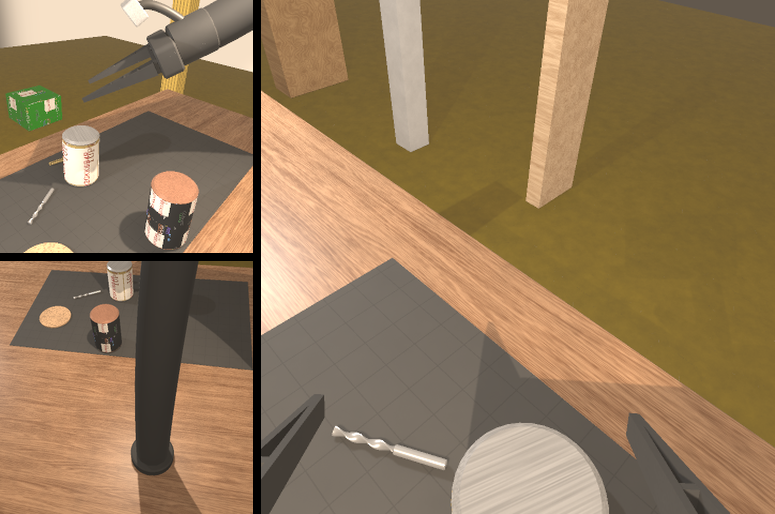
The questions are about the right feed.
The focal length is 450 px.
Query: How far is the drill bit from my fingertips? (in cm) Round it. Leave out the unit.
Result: 23
